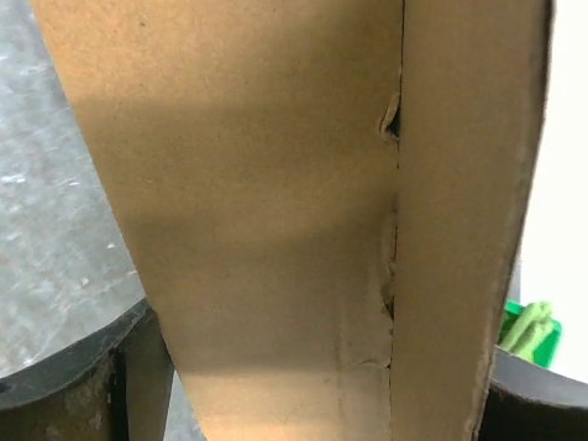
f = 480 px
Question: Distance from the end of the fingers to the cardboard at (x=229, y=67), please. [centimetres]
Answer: 8.5 cm

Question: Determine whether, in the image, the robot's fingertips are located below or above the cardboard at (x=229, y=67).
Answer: below

